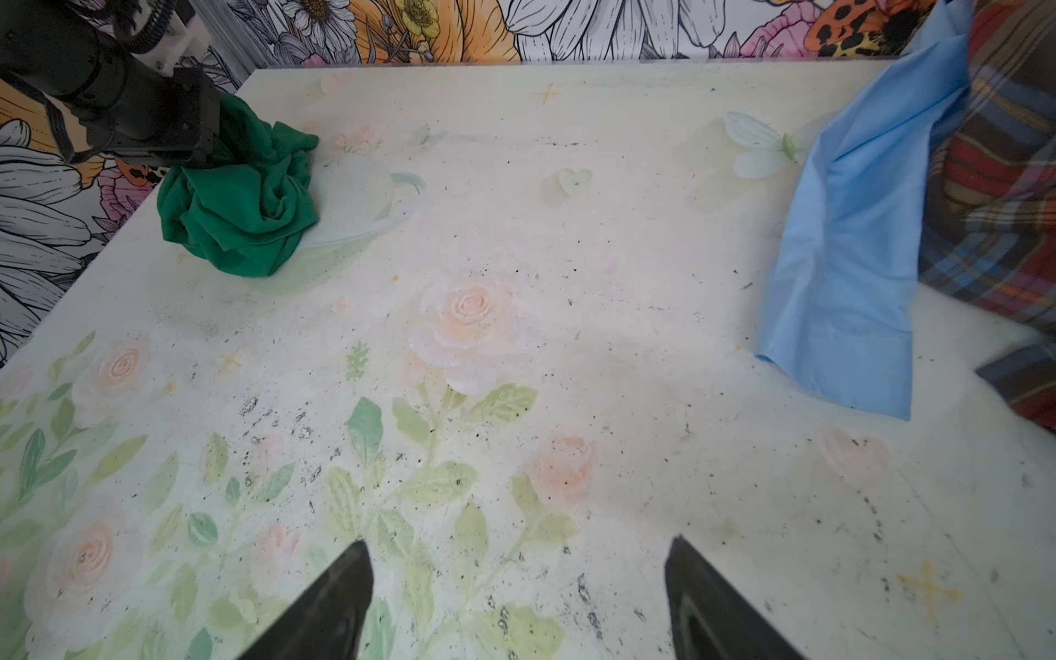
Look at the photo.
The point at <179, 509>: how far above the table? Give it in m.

around 0.000 m

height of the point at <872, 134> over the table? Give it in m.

around 0.035 m

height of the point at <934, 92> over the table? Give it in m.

around 0.056 m

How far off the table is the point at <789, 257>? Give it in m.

around 0.045 m

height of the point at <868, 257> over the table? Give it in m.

around 0.016 m

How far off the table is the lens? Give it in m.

around 0.266 m

